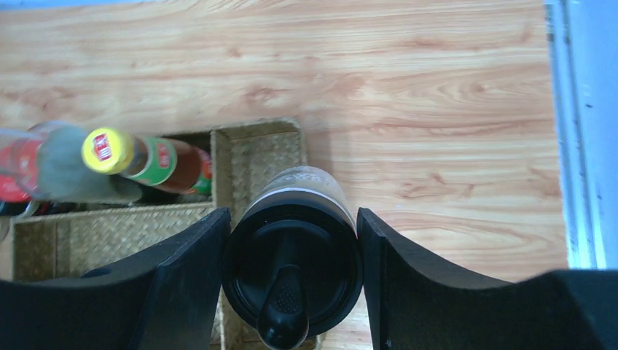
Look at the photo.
Please tell me the depth of the point at <477, 60> as seen from the camera. Use a full sentence.
From the viewpoint of this photo, the point at <477, 60> is 15.3 inches away.
which one closer to camera, the point at <243, 276> or the point at <527, 25>? Use a full sentence.
Between the point at <243, 276> and the point at <527, 25>, the one closer to the camera is the point at <243, 276>.
Which is the closer of the two, the point at <373, 249> or the point at <474, 185>? Use a full sentence.
Looking at the point at <373, 249> and the point at <474, 185>, what sits nearer the lens is the point at <373, 249>.
Estimate depth: the point at <200, 215>. Use a full sentence.
In this image, the depth of the point at <200, 215> is roughly 15.8 inches.
How far back from the lens is the point at <476, 86>? Use a full sentence.
From the viewpoint of this photo, the point at <476, 86> is 15.2 inches away.
